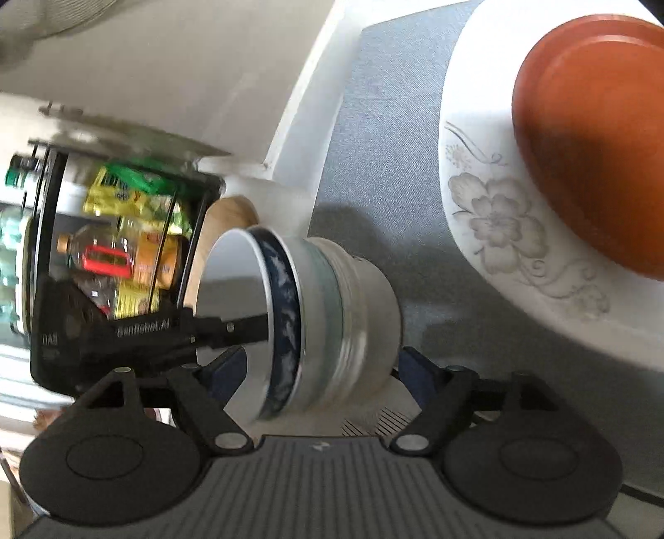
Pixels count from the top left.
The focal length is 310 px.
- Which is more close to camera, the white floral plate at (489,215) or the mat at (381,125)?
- The white floral plate sits closer.
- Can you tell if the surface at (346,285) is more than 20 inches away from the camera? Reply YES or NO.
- NO
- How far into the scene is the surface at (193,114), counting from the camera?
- Its depth is about 7.9 inches.
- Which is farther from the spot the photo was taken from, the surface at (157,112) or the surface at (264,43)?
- That would be the surface at (264,43).
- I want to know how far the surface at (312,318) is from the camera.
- 6.0 inches.
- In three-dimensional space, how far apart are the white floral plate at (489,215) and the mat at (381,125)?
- Around 5.2 inches, point to point.
